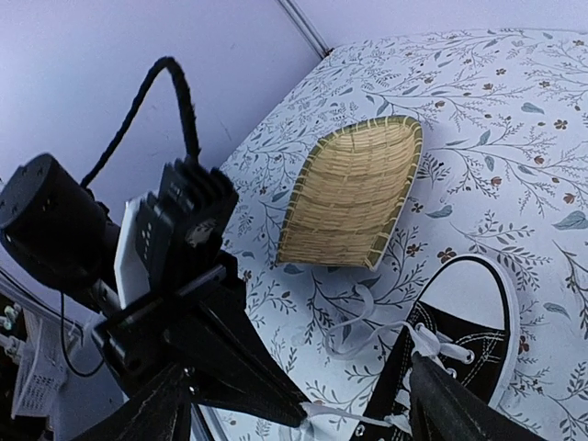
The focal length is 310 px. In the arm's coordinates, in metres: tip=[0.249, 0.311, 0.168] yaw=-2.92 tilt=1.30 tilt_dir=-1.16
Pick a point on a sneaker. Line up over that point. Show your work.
Sneaker: pixel (462, 321)
Where the gripper would land: (399, 411)
Error right in the picture ≈ 0.049 m
Error up in the picture ≈ 0.050 m
Picture right, in the arm's axes = (cos(yaw), sin(yaw)) = (cos(-2.92), sin(-2.92)) = (-0.976, -0.220)
Picture up, in the arm's axes = (-sin(yaw), cos(yaw)) = (0.220, -0.976)
Move = error right × picture right + error up × picture up = 0.049 × (-0.976, -0.220) + 0.050 × (0.220, -0.976) = (-0.037, -0.060) m
Goal = tip + move = (0.249, 0.311) + (-0.037, -0.060) = (0.212, 0.251) m
Length of the move = √((-0.037)² + (-0.060)²) = 0.070 m
Lined up already (within 0.02 m)? 0.070 ≥ 0.02, so no
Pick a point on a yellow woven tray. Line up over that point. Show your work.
Yellow woven tray: pixel (354, 181)
Where the gripper would land: (399, 411)
Error right in the picture ≈ -0.014 m
Error up in the picture ≈ 0.275 m
Picture right, in the arm's axes = (cos(yaw), sin(yaw)) = (cos(-2.92), sin(-2.92)) = (-0.976, -0.220)
Picture up, in the arm's axes = (-sin(yaw), cos(yaw)) = (0.220, -0.976)
Move = error right × picture right + error up × picture up = -0.014 × (-0.976, -0.220) + 0.275 × (0.220, -0.976) = (0.074, -0.265) m
Goal = tip + move = (0.249, 0.311) + (0.074, -0.265) = (0.323, 0.046) m
Length of the move = √(0.074² + (-0.265)²) = 0.275 m
Lined up already (within 0.02 m)? 0.275 ≥ 0.02, so no
